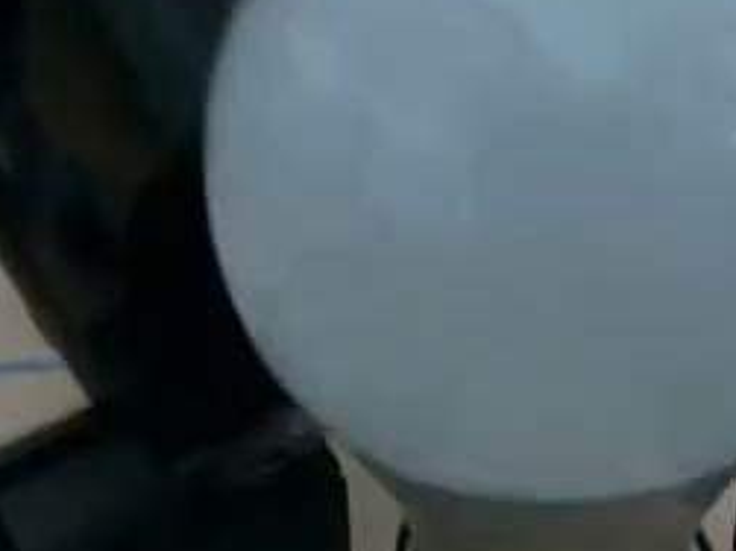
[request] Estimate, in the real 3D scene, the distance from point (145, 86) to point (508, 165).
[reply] ~5.1 cm
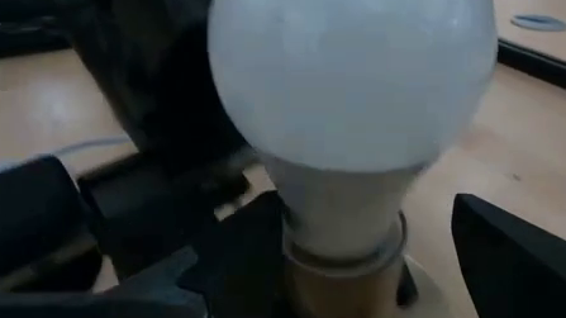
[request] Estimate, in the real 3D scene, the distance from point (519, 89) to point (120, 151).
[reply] ~36.1 cm
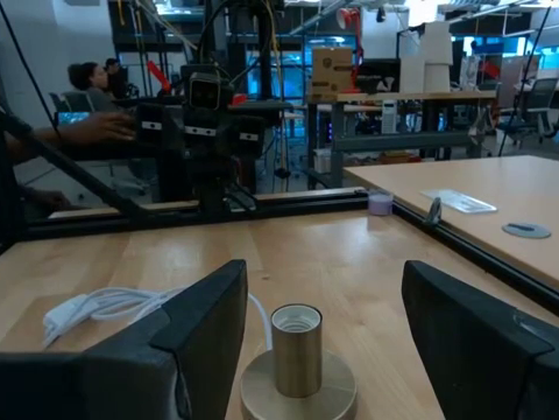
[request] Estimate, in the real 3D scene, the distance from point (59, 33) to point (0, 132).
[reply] ~409.9 cm
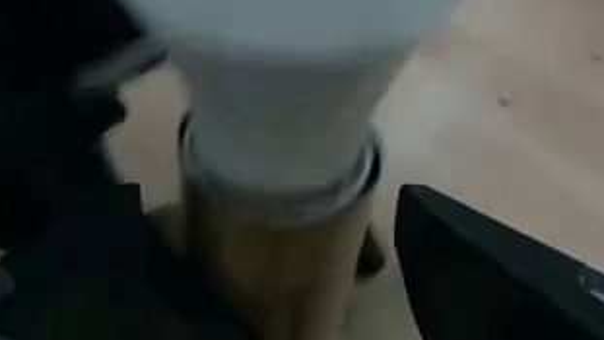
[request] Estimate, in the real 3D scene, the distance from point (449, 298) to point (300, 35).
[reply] ~4.2 cm
